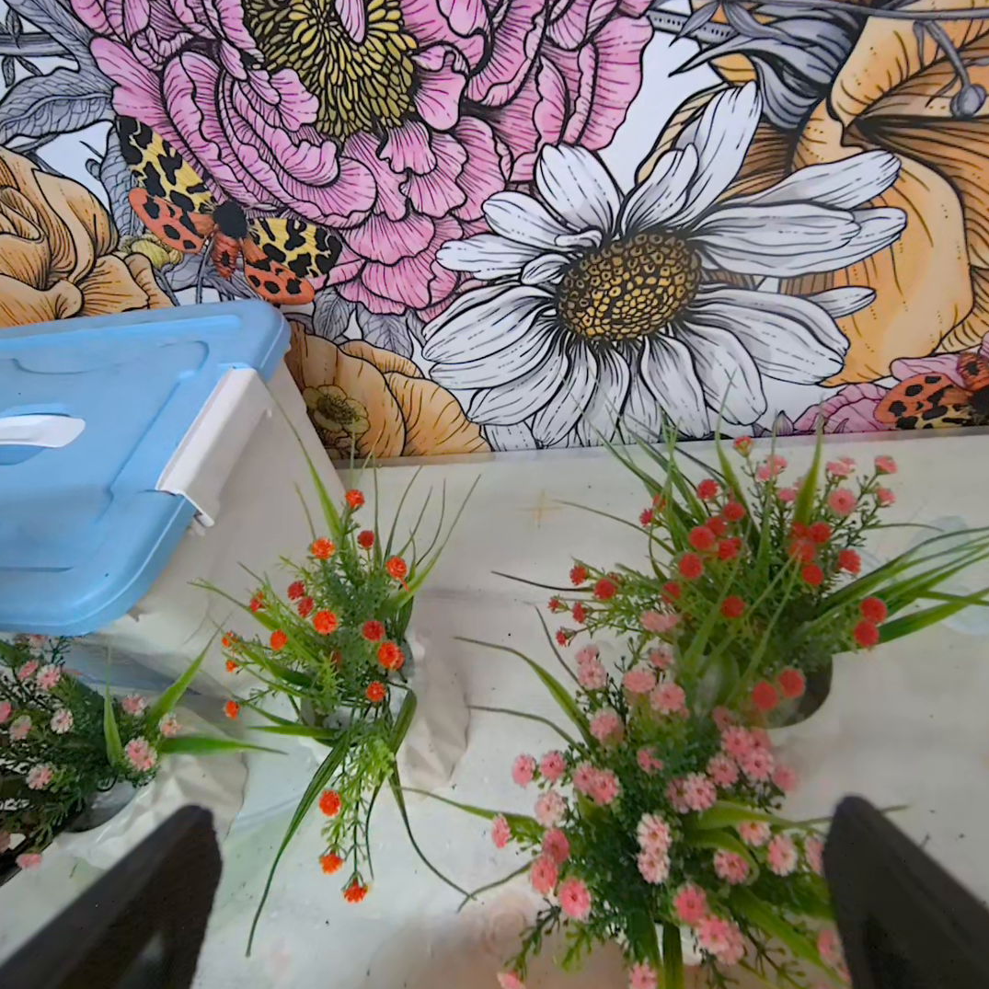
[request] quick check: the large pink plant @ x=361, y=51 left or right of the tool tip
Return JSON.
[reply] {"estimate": "left"}
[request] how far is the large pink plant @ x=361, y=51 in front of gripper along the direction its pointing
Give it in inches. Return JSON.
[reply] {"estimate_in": 13.6}
